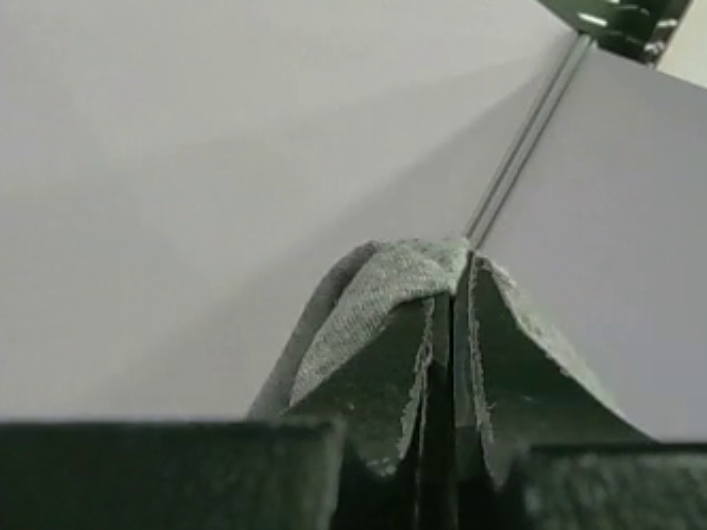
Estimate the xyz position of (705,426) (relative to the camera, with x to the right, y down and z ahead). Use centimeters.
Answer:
(44.6, 20.6, 103.3)

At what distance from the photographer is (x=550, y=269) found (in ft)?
3.940

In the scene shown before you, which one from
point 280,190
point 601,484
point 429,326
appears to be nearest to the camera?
point 601,484

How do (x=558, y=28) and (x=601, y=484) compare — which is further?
(x=558, y=28)

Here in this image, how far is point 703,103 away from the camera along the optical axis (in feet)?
3.571

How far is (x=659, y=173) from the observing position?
44.01 inches

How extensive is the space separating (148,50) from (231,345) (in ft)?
1.375

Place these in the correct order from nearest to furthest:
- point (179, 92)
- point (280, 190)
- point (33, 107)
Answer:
point (33, 107), point (179, 92), point (280, 190)

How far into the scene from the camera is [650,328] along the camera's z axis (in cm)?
109.9

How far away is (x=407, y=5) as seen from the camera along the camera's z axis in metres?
1.014

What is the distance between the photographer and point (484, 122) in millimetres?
1194

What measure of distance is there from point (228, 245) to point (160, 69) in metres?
0.249

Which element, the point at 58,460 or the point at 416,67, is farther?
the point at 416,67

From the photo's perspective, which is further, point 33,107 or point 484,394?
point 33,107

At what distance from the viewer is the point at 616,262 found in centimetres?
114.1

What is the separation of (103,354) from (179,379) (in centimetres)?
11.7

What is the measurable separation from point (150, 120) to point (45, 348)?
0.926 ft

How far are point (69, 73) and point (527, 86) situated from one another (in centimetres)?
65.6

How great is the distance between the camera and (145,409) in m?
1.105

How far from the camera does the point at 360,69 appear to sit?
1024 millimetres

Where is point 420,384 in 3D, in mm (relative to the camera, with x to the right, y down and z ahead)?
(7, 12, 90)

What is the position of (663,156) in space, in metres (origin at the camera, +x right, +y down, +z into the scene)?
(0.434, -0.151, 1.118)

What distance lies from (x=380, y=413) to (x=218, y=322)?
103.2 cm
